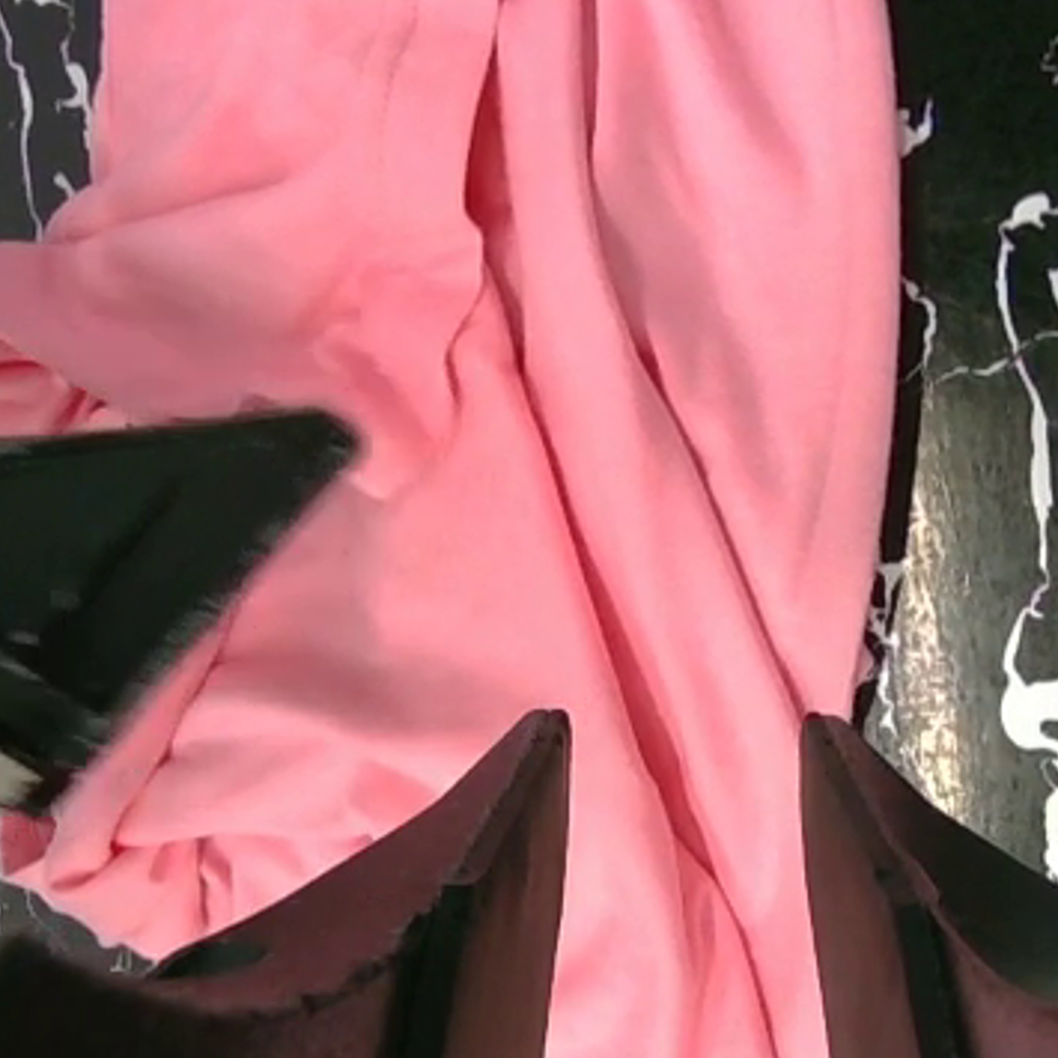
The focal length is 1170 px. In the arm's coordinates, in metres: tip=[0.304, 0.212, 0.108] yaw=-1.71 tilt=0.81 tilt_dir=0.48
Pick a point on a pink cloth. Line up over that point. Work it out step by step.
Pink cloth: pixel (499, 162)
Spot straight below the gripper: (941, 589)
Offset right in the picture ≈ -0.095 m
Offset up in the picture ≈ 0.085 m
Picture right, in the arm's axes = (cos(yaw), sin(yaw)) = (cos(-1.71), sin(-1.71)) = (-0.139, -0.990)
Picture up, in the arm's axes = (-sin(yaw), cos(yaw)) = (0.990, -0.139)
Move = offset right × picture right + offset up × picture up = -0.095 × (-0.139, -0.990) + 0.085 × (0.990, -0.139) = (0.097, 0.082) m
New position = tip + move = (0.304, 0.212) + (0.097, 0.082) = (0.401, 0.294) m
Distance to move = √(0.097² + 0.082²) = 0.127 m
Lined up before the move (within 0.02 m)? 0.127 ≥ 0.02, so no
